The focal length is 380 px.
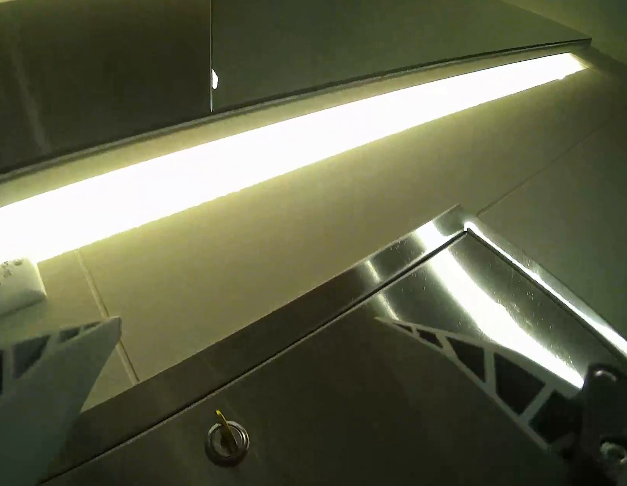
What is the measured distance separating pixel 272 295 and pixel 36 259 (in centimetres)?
17.4

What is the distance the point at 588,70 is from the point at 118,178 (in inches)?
42.21

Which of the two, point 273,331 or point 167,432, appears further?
point 273,331

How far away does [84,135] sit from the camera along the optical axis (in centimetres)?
24.7

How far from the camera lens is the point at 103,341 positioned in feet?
0.31

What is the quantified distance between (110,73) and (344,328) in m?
0.33

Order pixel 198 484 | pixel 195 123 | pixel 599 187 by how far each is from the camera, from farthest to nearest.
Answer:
pixel 599 187
pixel 195 123
pixel 198 484

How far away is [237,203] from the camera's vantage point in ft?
1.02

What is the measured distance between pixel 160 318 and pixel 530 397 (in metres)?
0.20

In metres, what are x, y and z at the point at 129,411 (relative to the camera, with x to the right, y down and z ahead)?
(-0.094, 0.090, 0.180)

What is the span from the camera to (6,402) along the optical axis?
0.06 meters

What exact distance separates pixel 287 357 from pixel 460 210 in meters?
0.22

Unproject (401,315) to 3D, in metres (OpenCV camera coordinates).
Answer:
(0.060, 0.049, 0.258)

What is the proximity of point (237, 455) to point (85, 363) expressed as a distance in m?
0.12

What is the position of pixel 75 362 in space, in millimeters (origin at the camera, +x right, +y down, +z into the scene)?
(-56, 30, 81)

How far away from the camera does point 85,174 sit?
0.25 meters

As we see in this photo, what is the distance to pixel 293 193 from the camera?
1.097ft

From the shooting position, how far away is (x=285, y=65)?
387mm

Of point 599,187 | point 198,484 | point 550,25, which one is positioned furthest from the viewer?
point 550,25

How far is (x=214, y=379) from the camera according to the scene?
8.01 inches

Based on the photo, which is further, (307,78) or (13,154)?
(307,78)

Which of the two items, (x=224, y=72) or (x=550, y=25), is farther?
(x=550, y=25)

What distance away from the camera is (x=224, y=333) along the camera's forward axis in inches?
8.95
